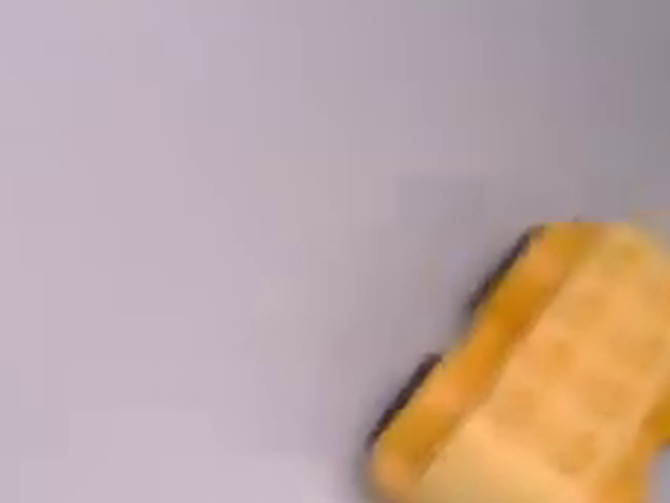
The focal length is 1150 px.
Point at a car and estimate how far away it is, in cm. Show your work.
Pixel: (522, 440)
Opposite edges: (466, 329), (652, 471)
Apparent size = √((652 - 466)² + (471 - 329)²) = 234 px
Real size ≈ 5.2 cm
Distance from the camera = focal length × real size / apparent size = 1150 × 5.2 / 234 = 25.6 cm
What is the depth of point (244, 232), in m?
0.307
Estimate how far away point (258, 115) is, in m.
0.324
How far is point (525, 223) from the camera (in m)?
0.318
